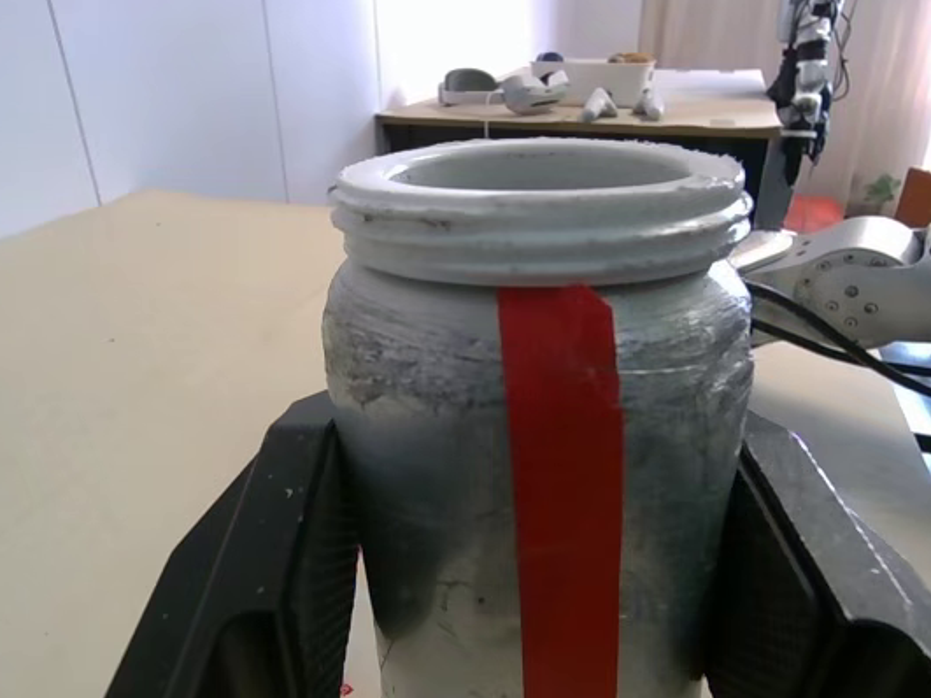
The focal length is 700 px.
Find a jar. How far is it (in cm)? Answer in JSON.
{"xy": [470, 237], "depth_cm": 5.9}
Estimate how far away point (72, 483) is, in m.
0.32
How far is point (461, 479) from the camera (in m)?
0.06
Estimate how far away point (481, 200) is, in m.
0.06
